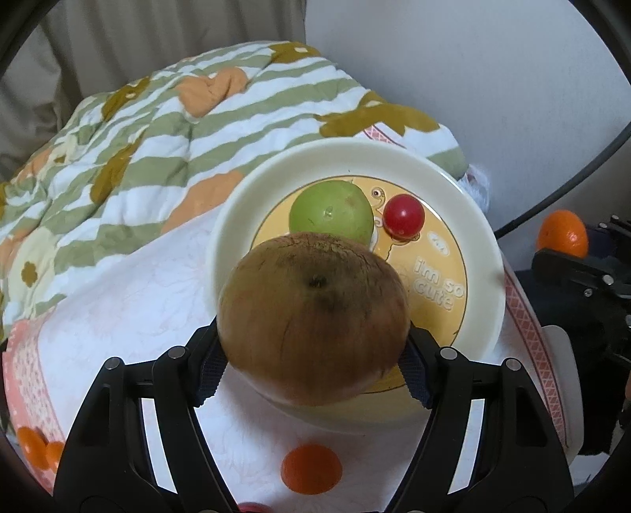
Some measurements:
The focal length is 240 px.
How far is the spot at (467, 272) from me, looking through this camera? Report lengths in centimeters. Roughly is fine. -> Roughly 16 centimeters from the viewpoint.
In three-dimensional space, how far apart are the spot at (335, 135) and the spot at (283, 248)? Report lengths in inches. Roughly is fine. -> Around 14 inches, point to point.
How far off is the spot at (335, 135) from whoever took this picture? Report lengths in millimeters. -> I'd estimate 383 millimeters.
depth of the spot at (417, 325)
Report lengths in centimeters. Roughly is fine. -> It's about 15 centimeters away.
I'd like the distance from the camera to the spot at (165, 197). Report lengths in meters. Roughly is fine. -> Somewhere near 0.38 meters.
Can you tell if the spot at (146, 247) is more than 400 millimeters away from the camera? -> Nope.
